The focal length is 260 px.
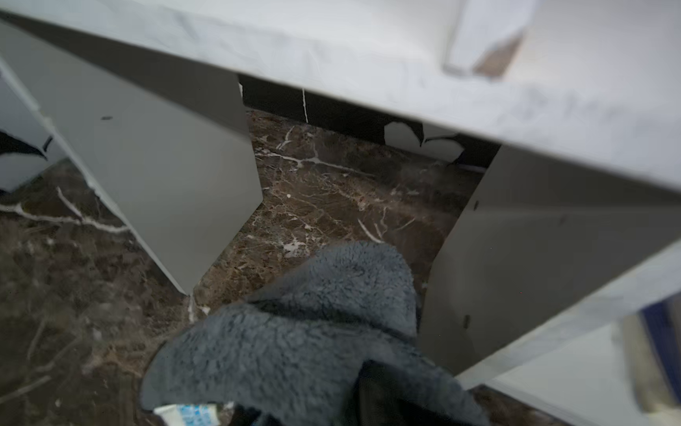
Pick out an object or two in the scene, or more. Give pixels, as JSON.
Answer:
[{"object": "white tag", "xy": [188, 419]}, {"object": "cloth", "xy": [303, 335]}]

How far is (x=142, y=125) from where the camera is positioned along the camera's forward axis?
0.580ft

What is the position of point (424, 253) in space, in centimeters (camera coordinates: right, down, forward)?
(10.4, 4.8, 33.3)

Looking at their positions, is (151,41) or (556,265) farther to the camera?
(556,265)

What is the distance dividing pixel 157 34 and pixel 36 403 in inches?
12.20

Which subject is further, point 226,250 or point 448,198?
point 448,198

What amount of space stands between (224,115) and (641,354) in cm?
33.0

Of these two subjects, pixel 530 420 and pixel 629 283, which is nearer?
pixel 629 283

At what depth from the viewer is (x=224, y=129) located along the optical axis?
256 mm

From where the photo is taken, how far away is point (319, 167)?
0.421m

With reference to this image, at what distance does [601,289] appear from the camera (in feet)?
0.256

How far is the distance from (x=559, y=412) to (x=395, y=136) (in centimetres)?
42.1

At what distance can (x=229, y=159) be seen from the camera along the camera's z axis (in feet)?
0.903

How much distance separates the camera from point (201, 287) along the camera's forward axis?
28.1 cm

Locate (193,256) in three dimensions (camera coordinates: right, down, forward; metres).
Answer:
(-0.150, 0.042, 0.262)

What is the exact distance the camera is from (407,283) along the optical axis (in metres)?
0.123

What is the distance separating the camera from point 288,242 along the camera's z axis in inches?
12.86

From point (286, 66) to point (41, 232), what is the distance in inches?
16.99
